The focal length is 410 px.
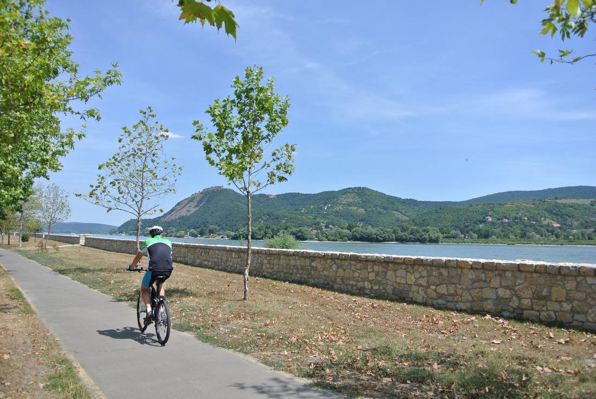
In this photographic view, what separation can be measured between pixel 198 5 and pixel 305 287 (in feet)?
38.5

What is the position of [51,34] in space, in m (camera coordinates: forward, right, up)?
(9.29, -5.59, 3.74)

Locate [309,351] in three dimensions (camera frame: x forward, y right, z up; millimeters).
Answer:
(6070, 165, -2250)

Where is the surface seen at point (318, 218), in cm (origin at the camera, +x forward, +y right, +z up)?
(7481, 371, -356)

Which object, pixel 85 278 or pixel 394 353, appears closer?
pixel 394 353

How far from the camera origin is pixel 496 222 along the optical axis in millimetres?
47781

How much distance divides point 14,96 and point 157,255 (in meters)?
3.40

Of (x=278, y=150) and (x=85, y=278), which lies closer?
(x=278, y=150)

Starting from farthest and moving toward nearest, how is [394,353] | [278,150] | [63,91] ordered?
[278,150] → [63,91] → [394,353]

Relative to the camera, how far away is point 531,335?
283 inches

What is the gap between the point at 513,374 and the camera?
4.74 m

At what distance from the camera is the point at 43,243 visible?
110 ft

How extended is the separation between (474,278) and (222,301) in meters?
6.25

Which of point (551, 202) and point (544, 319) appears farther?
point (551, 202)

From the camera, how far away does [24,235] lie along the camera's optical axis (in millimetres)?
56906

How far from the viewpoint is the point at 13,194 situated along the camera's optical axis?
57.5ft

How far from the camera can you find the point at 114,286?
13406mm

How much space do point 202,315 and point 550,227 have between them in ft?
138

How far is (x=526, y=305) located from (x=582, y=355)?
290cm

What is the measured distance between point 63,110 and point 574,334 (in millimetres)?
11413

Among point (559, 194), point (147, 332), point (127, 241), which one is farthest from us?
point (559, 194)

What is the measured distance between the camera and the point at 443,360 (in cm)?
548

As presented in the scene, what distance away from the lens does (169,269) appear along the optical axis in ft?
22.2
